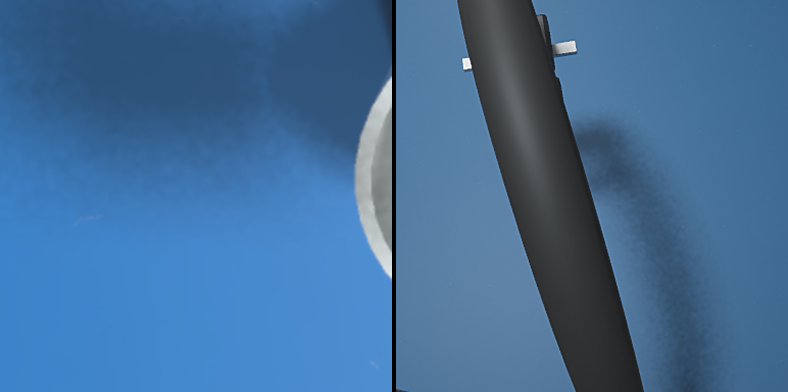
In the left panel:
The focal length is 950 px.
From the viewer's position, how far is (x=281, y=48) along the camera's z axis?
0.27 metres

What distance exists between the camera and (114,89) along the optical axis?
0.28 m

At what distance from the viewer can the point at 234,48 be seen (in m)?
0.27

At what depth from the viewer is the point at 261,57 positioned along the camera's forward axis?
0.27 meters
